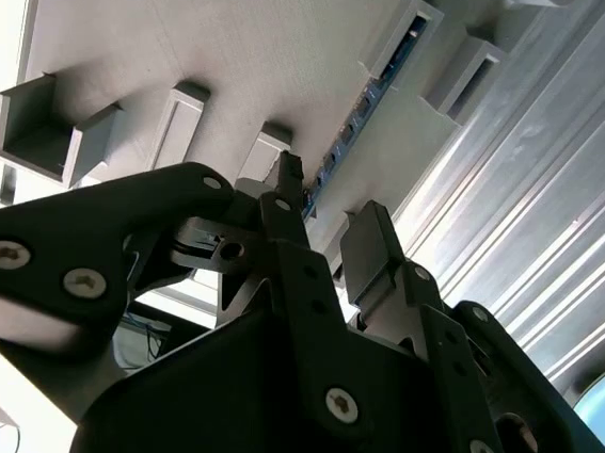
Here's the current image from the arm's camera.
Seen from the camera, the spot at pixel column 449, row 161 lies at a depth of 236 mm.
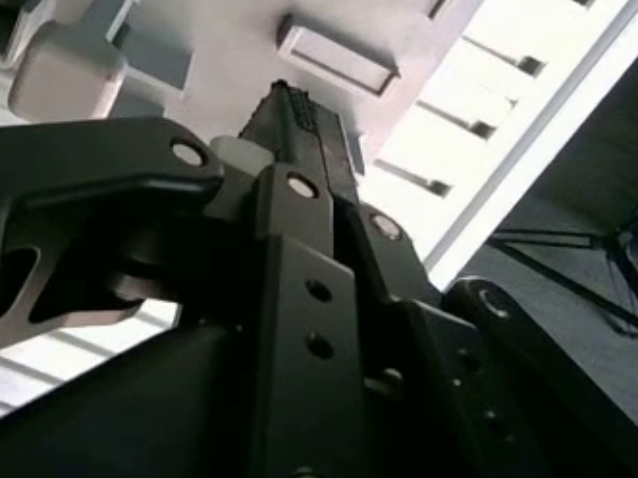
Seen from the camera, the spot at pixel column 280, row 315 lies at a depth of 90 mm.
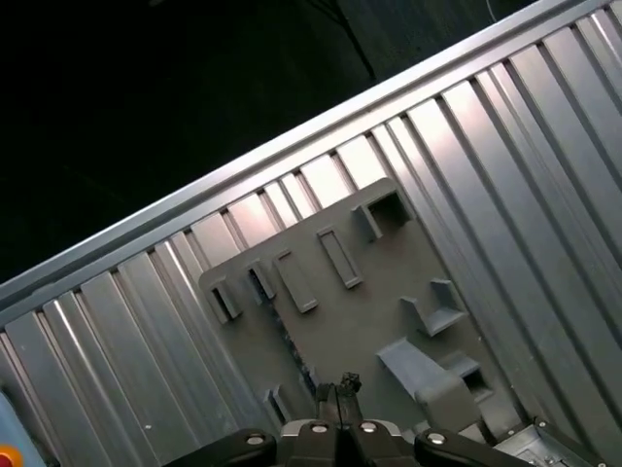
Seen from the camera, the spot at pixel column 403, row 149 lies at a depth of 377 mm.
